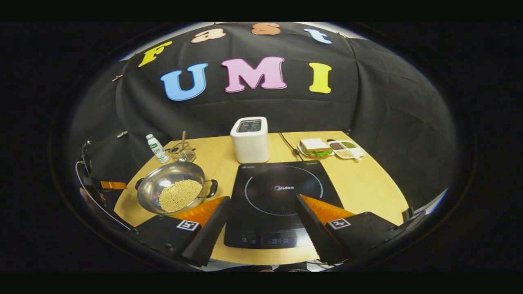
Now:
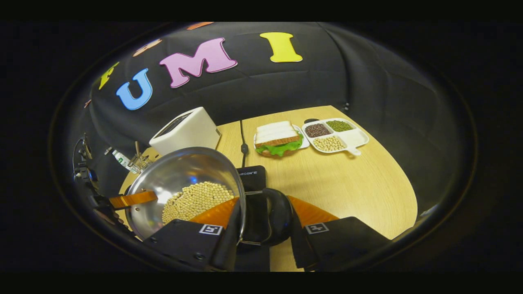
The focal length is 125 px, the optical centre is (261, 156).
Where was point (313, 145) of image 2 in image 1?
[336, 154]
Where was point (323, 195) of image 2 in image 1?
[346, 175]
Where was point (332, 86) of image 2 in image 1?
[342, 116]
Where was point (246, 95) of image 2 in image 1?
[284, 114]
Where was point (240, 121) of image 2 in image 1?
[279, 133]
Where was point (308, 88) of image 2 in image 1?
[326, 116]
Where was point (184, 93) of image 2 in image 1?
[234, 99]
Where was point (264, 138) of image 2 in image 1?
[310, 146]
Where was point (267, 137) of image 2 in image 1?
[312, 146]
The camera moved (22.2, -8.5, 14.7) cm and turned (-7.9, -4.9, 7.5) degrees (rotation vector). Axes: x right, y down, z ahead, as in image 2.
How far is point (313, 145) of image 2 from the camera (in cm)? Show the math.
Match in image 1: (336, 154)
Lens distortion: too large to triangulate
Depth by eye ~ 25.3 cm
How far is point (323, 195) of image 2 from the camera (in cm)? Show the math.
Match in image 1: (346, 175)
Lens distortion: too large to triangulate
Depth by eye ~ 17.1 cm
